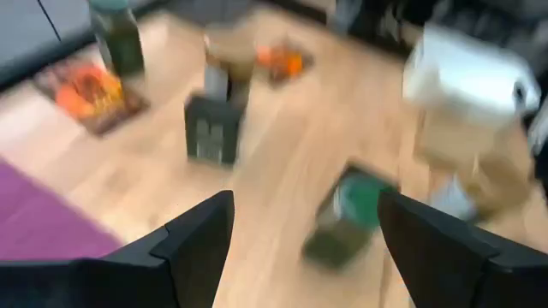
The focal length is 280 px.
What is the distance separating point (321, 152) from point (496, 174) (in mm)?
194

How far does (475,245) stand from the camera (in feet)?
0.203

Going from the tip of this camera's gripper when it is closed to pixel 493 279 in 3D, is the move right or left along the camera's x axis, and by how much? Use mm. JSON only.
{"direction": "right", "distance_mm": 33}

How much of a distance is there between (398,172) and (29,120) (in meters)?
0.473

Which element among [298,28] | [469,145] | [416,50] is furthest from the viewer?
[298,28]

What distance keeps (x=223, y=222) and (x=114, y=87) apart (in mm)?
354

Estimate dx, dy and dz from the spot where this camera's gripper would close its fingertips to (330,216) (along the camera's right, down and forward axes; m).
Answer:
(0.035, 0.031, 0.121)

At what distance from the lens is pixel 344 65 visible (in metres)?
0.539

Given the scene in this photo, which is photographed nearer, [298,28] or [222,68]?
[222,68]

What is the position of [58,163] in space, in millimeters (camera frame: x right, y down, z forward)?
(-236, 8, 297)

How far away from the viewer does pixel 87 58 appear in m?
0.396

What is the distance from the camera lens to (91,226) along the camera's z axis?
0.256 meters

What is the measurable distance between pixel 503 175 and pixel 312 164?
203mm

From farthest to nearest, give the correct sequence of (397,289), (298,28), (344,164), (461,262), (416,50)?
(298,28)
(416,50)
(344,164)
(397,289)
(461,262)

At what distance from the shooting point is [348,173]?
0.880ft

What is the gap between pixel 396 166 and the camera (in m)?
0.403

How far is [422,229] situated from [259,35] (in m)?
0.534

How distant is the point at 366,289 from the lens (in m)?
0.285

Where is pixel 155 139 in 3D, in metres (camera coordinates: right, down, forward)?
(-0.150, -0.022, 0.343)

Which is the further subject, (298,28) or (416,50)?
(298,28)

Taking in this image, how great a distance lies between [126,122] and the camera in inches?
13.74

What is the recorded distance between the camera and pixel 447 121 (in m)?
0.464

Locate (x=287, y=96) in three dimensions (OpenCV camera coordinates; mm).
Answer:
(17, -97, 446)

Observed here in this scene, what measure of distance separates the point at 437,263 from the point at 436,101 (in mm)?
488

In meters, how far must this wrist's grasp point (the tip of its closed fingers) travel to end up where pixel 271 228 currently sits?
0.205

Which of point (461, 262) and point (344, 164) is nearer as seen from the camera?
point (461, 262)

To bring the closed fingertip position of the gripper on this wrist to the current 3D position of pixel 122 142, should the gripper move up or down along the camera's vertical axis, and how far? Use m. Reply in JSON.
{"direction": "up", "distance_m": 0.036}
